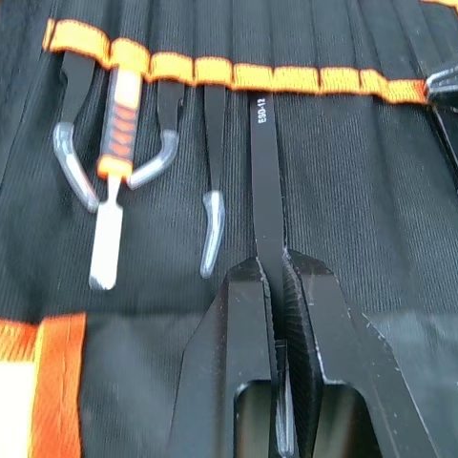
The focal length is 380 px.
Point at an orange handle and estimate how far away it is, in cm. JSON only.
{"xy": [118, 142], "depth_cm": 12.0}
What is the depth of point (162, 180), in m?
0.121
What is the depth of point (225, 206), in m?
0.121
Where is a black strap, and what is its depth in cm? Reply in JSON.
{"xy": [264, 150], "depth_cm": 13.1}
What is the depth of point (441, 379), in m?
0.111
